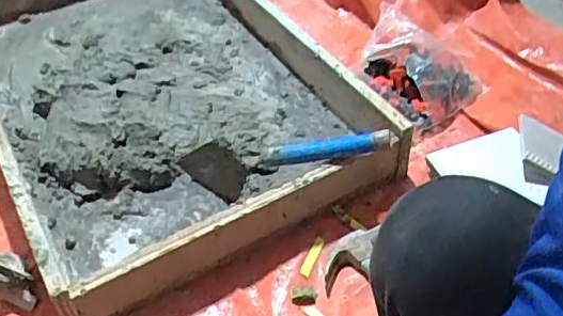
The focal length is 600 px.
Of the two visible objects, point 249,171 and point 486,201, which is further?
point 249,171

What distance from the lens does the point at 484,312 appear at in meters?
0.32

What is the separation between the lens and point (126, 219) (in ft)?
2.76

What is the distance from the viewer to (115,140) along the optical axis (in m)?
0.90

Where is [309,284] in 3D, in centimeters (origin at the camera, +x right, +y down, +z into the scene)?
(3.7, 16.7, 78.9)

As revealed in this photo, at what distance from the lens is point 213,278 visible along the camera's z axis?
803mm

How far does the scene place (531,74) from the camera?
1.12 metres

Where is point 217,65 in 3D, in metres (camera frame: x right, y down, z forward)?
(-0.118, -0.171, 1.108)

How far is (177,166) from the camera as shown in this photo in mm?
898

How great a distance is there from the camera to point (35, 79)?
106.2cm

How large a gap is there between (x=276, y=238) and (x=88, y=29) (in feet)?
2.04

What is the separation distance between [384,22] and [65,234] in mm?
670

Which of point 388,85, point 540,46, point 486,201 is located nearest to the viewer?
point 486,201

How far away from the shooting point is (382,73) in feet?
3.38

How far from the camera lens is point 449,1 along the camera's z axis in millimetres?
1216

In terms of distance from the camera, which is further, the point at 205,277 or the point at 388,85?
the point at 388,85

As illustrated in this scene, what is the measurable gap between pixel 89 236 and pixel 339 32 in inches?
27.17

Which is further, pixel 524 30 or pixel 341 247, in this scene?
pixel 524 30

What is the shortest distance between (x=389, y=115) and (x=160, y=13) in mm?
579

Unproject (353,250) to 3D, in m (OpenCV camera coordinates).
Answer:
(0.096, 0.124, 0.803)

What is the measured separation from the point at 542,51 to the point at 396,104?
35.2 centimetres

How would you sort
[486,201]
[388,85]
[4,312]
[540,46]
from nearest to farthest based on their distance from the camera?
[486,201], [4,312], [388,85], [540,46]

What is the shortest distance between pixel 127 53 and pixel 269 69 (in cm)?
27.1
